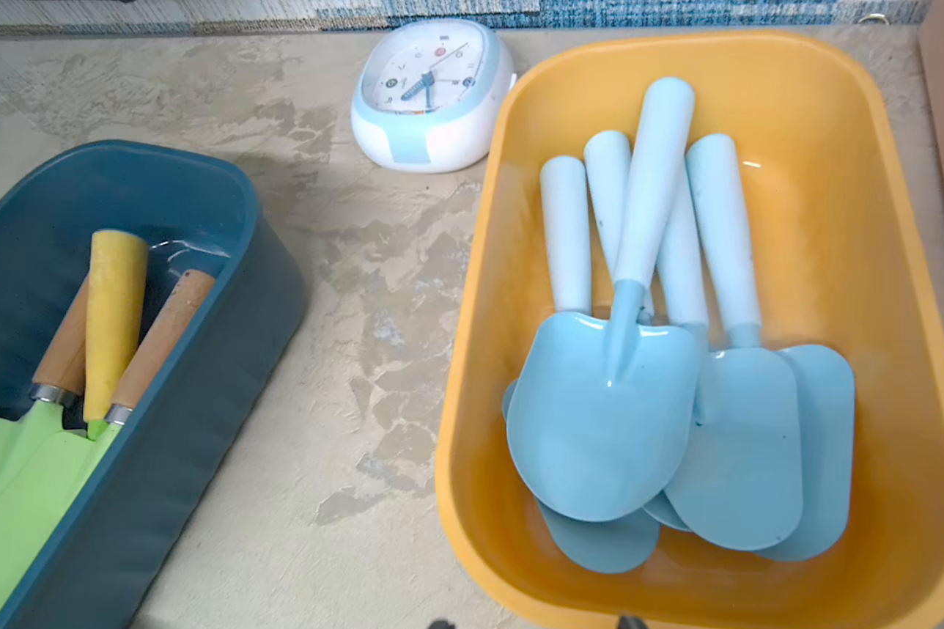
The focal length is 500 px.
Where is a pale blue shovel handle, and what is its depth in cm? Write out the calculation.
Location: (607, 150)
Edges: (607, 130), (607, 270)
Size in the image = 270 - 130 = 140 px
Physical size: about 7.4 cm
Depth = focal length * physical size / size in the image = 500 * 7.4 / 140 = 26.4 cm
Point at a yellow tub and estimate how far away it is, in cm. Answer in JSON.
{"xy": [788, 95], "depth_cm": 24.1}
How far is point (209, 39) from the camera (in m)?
0.423
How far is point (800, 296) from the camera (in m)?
0.244
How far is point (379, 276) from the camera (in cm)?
29.2
